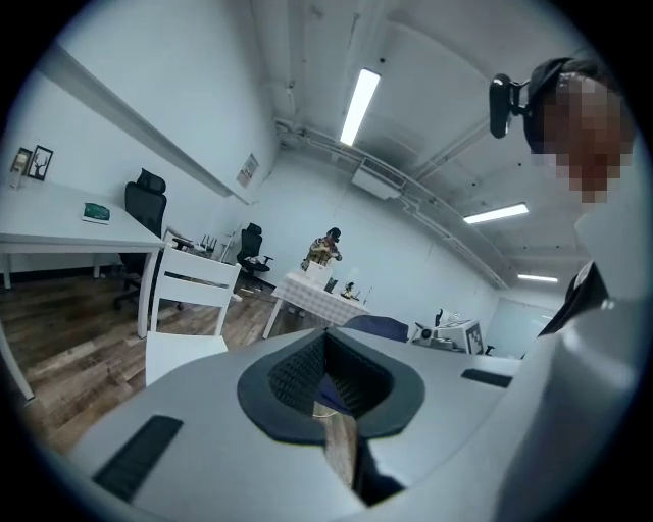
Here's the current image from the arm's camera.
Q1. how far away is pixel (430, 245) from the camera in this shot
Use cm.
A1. 345.9cm

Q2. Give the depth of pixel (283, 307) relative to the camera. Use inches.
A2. 96.9in

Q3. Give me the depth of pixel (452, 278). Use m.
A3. 3.528m

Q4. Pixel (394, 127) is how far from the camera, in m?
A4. 1.856m

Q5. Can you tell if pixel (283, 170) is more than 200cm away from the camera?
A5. Yes

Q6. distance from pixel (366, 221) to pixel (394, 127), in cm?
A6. 190.2cm

